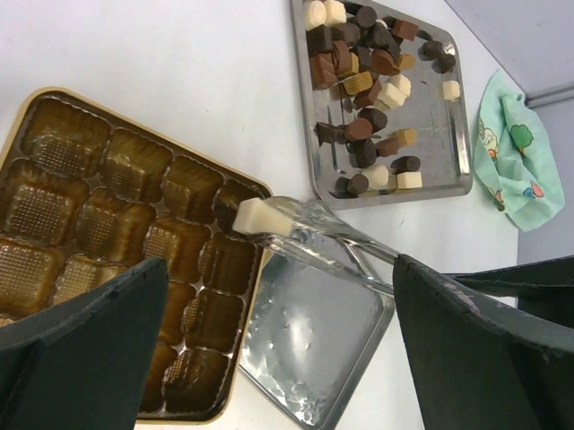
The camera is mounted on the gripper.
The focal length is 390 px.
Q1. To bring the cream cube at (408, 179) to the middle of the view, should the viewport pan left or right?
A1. Right

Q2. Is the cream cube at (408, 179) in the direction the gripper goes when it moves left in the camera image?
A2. No

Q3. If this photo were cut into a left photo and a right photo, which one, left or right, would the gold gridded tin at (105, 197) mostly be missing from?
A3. Right

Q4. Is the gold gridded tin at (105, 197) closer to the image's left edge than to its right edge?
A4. Yes

